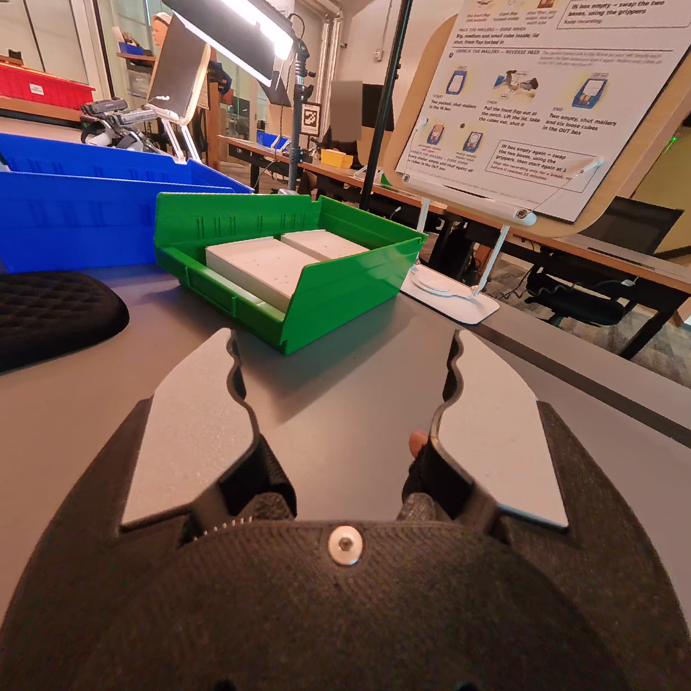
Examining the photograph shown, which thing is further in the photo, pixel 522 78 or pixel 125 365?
pixel 522 78

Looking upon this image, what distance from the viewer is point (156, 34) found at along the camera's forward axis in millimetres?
3048

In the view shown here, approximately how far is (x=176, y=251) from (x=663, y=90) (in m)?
0.56

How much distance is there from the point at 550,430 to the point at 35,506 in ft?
0.78

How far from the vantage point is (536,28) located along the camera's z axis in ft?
1.21

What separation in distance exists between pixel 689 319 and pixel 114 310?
16.459 ft

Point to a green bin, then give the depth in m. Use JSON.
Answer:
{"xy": [336, 299], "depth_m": 0.308}

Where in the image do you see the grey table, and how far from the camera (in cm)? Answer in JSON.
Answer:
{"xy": [336, 403], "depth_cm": 25.9}

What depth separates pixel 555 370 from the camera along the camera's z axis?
1.294 feet

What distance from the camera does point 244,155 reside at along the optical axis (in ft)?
9.04

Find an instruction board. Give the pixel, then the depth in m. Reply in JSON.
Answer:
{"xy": [542, 104], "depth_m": 0.372}

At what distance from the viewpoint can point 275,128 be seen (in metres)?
2.77

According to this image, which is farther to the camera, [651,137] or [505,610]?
[651,137]

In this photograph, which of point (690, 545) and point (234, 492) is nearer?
point (234, 492)

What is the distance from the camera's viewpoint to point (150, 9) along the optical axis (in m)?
4.70

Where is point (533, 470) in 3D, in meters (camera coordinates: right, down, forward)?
(0.043, 0.029, 0.067)

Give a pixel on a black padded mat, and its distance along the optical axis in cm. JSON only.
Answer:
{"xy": [48, 310], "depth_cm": 24.7}

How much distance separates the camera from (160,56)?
988mm

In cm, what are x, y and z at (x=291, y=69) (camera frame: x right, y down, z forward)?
(-64.8, -330.1, 346.9)

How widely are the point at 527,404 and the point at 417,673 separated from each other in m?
0.07

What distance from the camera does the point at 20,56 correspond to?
3678 mm
